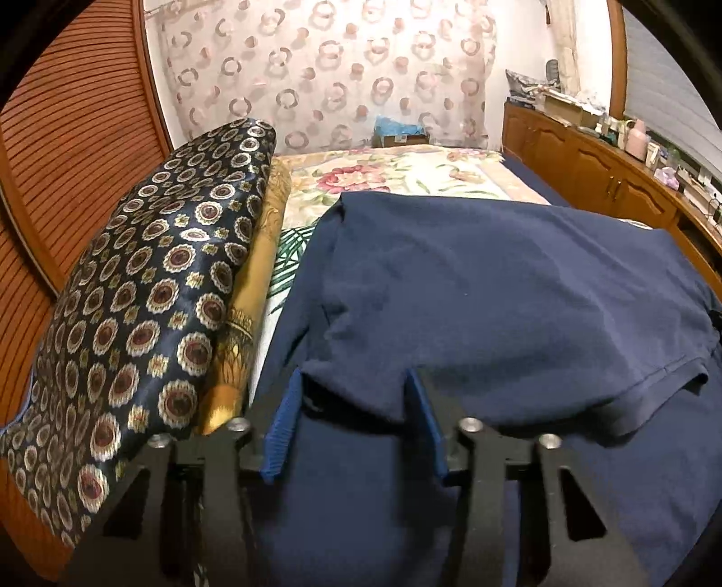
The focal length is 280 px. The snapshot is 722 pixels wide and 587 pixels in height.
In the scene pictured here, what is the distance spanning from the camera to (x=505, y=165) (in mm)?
1029

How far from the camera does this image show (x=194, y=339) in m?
0.089

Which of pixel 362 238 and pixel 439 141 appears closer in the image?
pixel 362 238

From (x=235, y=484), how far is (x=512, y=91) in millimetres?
2406

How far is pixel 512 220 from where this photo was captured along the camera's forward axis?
0.188 metres

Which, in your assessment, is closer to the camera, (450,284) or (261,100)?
(450,284)

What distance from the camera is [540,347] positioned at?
114 millimetres

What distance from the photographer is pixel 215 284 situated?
0.107 m

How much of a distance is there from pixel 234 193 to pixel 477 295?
147 mm

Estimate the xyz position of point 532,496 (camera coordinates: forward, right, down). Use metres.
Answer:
(0.049, 0.047, 0.050)

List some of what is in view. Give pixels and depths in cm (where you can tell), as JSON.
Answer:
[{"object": "gold cushion", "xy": [257, 289], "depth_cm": 14.8}, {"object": "navy blue shirt", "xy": [496, 280], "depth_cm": 15.0}, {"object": "louvred wooden door", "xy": [81, 135]}, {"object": "dark medallion-patterned pillow", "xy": [149, 289], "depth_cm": 9.0}]

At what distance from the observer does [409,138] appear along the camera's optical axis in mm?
1516

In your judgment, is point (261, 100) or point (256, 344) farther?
point (261, 100)

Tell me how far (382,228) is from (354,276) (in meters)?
0.051

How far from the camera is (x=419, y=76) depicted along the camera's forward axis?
1.361 metres

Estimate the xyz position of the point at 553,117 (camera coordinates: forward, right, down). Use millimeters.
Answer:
(1095, 1240, -1163)

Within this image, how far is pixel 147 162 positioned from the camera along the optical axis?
0.675 meters

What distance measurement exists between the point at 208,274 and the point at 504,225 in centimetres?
19.6
